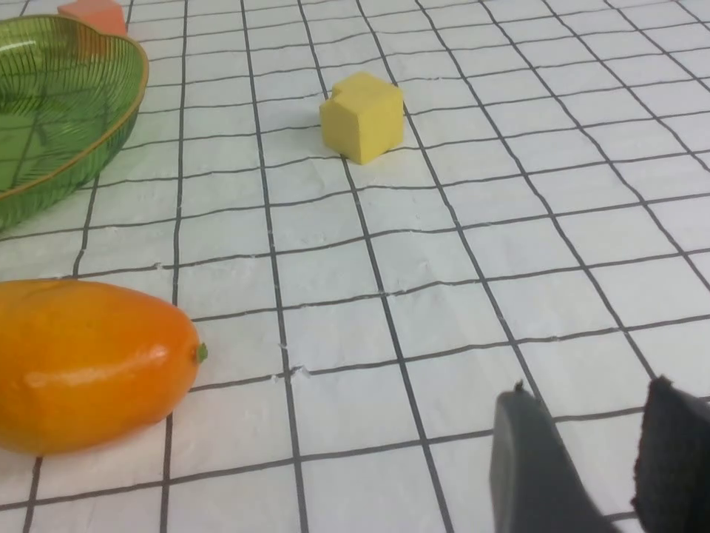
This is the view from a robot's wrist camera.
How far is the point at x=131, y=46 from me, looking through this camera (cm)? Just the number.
42.8
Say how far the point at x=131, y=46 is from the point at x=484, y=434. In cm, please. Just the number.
33.1
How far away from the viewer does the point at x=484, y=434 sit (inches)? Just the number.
9.8
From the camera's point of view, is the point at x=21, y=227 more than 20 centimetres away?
yes
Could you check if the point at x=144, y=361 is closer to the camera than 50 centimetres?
yes
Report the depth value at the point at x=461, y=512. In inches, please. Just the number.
8.9
